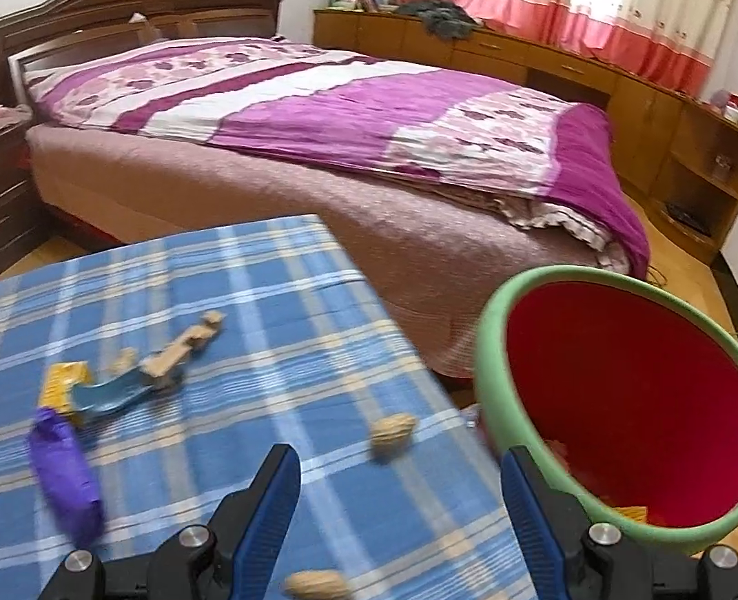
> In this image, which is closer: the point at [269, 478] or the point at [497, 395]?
The point at [269, 478].
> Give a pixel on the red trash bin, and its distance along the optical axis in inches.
[625, 412], 14.5 in
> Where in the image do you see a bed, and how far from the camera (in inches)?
[301, 115], 33.1 in
